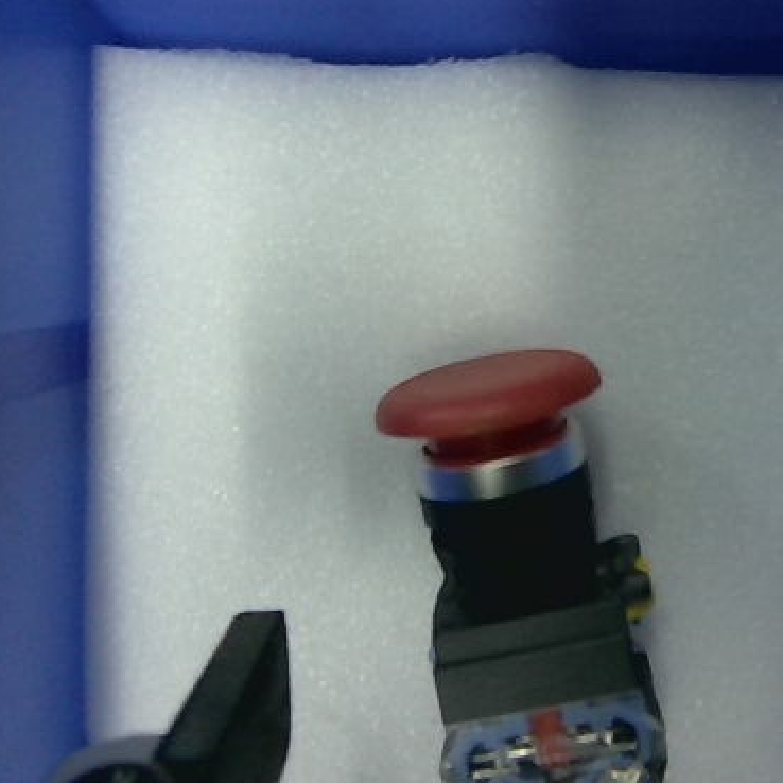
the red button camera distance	15.2 cm
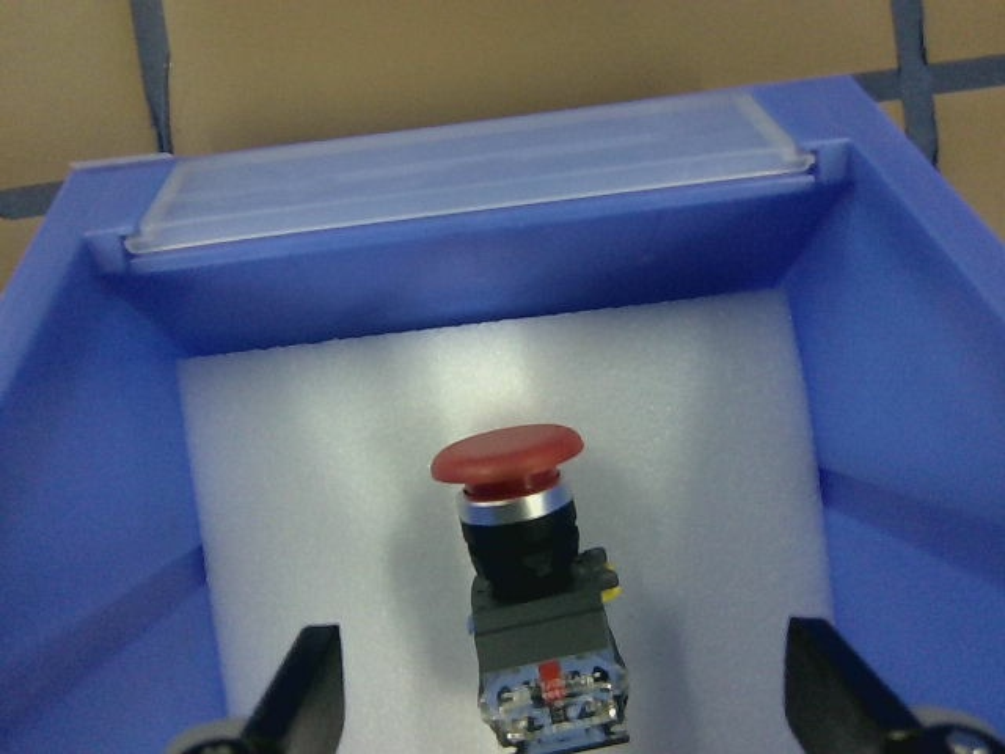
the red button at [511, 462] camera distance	17.4 cm
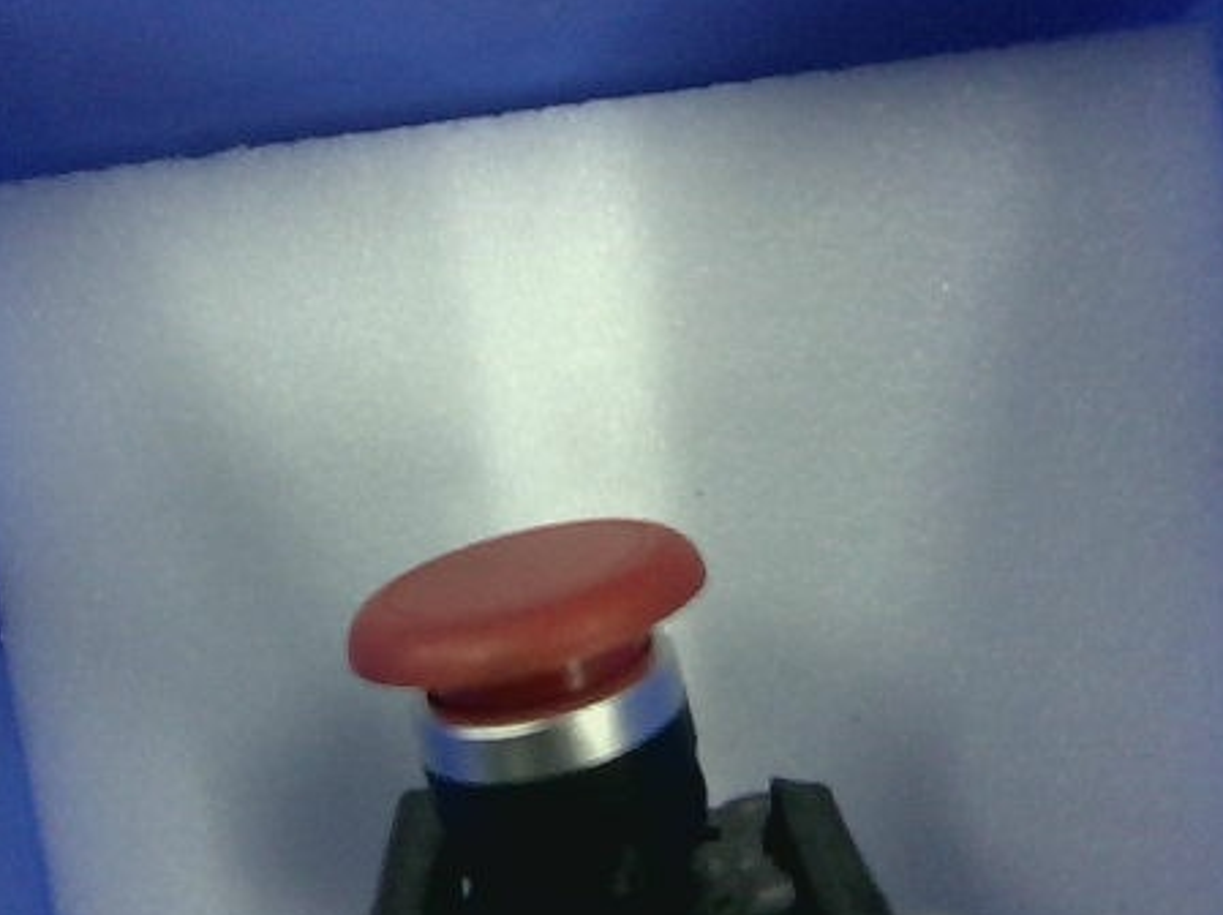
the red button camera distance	13.3 cm
